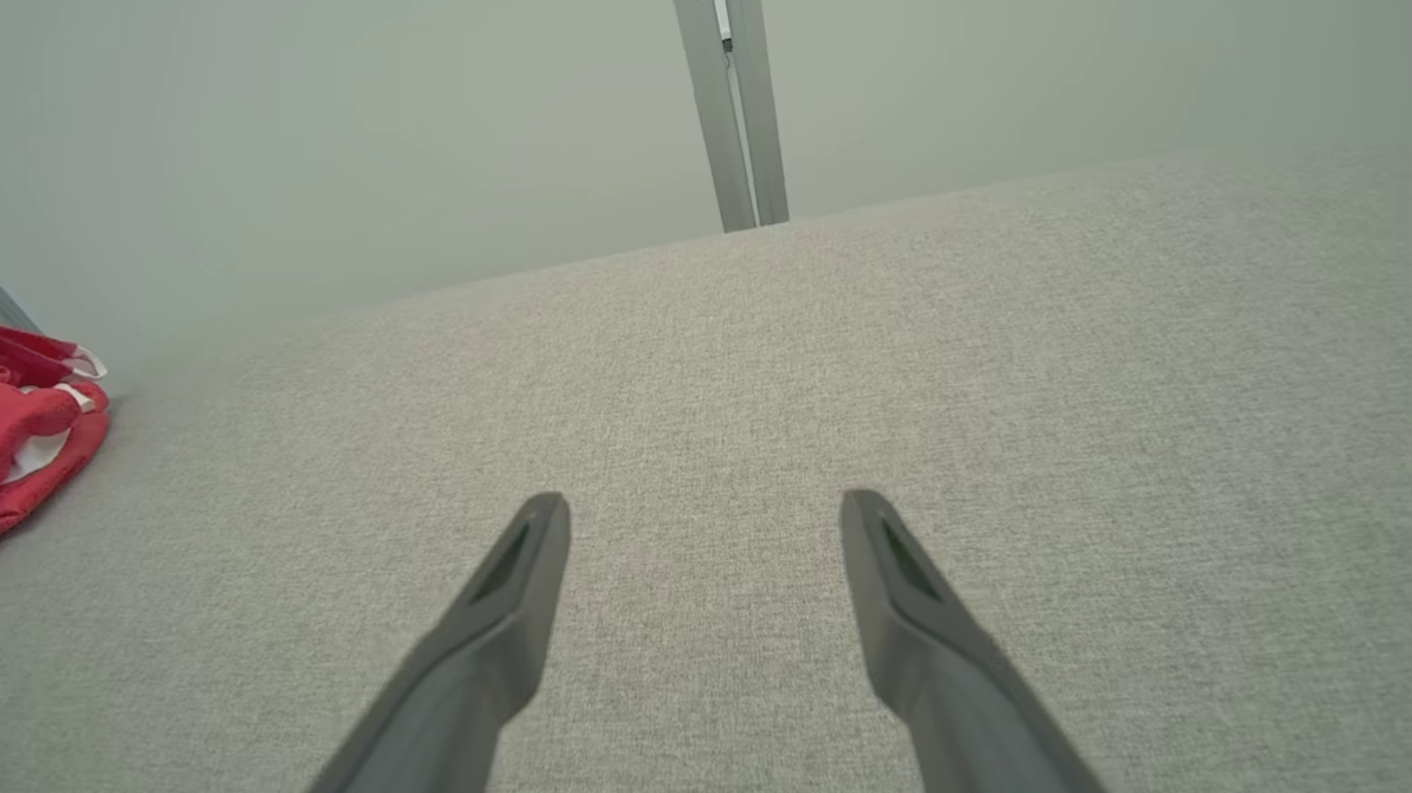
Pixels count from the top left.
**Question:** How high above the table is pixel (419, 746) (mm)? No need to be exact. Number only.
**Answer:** 139

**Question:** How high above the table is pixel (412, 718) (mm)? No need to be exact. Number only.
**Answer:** 139

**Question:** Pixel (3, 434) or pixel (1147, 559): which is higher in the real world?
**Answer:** pixel (3, 434)

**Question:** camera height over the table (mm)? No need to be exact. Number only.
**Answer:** 197

